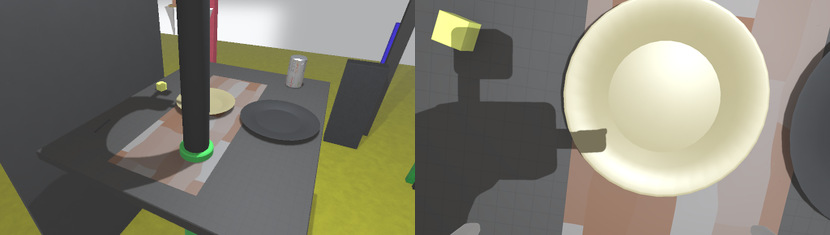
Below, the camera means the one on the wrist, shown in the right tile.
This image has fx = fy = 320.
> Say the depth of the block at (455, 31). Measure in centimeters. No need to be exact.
About 30 centimeters.
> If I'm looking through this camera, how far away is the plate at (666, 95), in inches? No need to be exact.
About 13 inches.
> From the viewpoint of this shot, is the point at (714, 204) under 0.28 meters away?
No.
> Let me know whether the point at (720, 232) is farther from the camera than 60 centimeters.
No.
